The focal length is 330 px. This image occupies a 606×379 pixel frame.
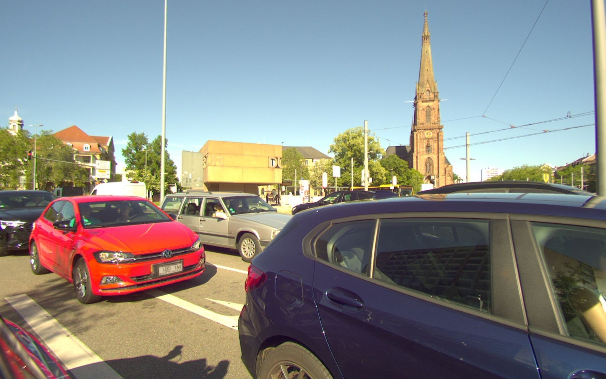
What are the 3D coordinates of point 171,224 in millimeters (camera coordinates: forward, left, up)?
(5354, 2177, -560)

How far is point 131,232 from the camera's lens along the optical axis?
15.1 ft

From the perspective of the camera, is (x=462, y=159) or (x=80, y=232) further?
(x=462, y=159)

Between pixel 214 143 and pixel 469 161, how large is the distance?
26.8 metres

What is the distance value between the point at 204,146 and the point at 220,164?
467cm

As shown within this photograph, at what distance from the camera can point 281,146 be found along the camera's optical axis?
134ft

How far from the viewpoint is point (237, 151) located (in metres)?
38.6

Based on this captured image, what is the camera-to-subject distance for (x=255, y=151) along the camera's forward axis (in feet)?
130

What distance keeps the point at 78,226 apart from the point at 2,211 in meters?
5.95

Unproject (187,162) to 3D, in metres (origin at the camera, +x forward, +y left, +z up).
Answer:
(14.61, 5.24, 1.21)

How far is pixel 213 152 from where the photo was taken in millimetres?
37478

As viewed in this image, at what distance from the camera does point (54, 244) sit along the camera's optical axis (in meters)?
4.92

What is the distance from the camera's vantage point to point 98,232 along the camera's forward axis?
442 cm

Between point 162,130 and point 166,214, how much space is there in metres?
11.8

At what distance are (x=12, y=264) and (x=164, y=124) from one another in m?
10.5

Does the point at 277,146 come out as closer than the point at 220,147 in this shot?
No

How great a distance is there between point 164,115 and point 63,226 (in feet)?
41.4

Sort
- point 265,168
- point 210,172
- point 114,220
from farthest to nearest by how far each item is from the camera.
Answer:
point 265,168
point 210,172
point 114,220

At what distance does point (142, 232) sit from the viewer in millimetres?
4694

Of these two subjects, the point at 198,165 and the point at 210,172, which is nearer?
the point at 198,165

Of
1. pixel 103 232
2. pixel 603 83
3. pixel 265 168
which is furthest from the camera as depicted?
pixel 265 168

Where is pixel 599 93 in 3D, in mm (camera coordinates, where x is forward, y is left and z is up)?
(6771, -6018, 1911)

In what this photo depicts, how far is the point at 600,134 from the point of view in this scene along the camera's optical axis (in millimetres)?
6792
